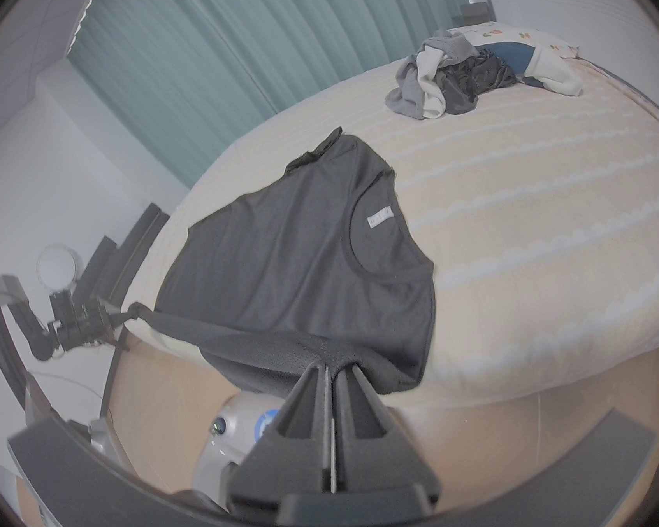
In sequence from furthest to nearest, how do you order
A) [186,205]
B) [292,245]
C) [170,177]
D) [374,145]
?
[170,177] → [186,205] → [374,145] → [292,245]

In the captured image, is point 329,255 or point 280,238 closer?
point 329,255

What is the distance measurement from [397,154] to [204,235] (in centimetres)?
49.3

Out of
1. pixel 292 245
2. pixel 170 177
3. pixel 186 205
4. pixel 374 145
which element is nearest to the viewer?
pixel 292 245

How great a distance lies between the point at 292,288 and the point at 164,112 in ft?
7.939

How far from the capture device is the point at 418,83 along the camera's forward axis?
0.296 meters

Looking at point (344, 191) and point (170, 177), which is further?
point (170, 177)

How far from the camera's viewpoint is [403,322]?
0.532 feet

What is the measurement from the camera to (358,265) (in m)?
0.214

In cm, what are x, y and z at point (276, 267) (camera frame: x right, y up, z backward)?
(-7.2, -0.6, -27.1)

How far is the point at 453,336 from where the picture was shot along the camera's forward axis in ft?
0.464

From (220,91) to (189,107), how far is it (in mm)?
397

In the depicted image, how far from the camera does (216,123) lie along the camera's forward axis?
1.469 metres

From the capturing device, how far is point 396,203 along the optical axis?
0.237 metres

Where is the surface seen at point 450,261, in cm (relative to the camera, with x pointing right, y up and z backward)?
(11.3, 0.2, -17.2)

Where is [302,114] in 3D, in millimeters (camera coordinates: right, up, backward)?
(-127, 699, -806)

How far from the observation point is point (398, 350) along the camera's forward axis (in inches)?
6.09

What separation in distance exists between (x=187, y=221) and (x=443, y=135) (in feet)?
2.754

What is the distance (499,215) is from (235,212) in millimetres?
494

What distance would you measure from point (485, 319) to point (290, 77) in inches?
71.18

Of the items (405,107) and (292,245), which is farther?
(405,107)

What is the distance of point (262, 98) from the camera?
1.297m

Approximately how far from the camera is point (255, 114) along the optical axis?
141.5cm
